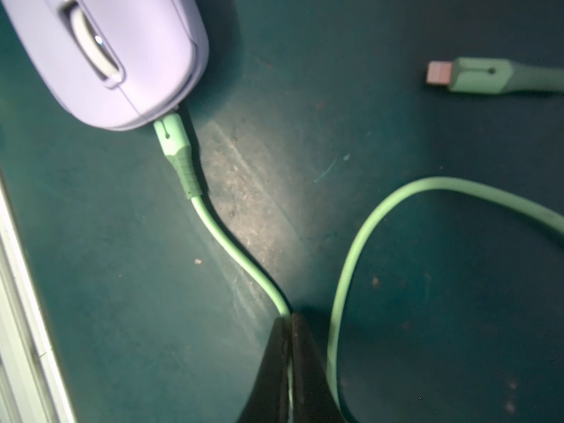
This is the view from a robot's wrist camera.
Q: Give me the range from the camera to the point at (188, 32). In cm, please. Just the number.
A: 7.8
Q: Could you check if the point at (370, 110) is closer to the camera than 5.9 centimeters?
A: No
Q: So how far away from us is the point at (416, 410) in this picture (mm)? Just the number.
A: 93
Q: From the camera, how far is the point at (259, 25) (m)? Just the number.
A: 0.085
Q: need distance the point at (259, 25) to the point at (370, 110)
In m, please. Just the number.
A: 0.051
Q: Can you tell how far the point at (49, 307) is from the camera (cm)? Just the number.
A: 12.6
